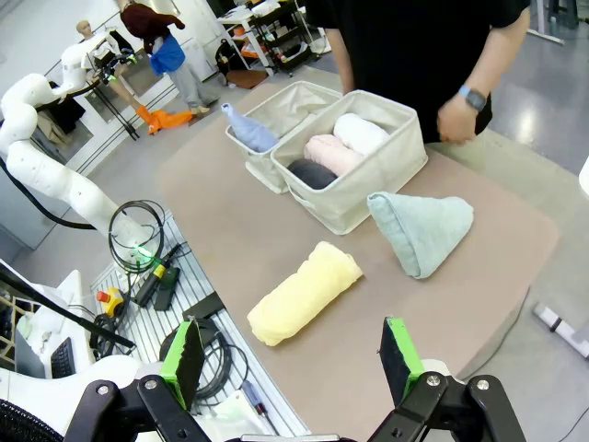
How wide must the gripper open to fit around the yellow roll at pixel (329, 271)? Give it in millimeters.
approx. 84 mm
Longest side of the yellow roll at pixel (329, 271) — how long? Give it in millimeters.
approx. 219 mm
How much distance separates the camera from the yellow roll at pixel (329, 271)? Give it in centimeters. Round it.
approx. 59 cm
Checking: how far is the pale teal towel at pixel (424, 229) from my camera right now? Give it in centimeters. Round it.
approx. 50 cm
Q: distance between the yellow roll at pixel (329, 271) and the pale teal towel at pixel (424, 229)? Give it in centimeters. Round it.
approx. 18 cm
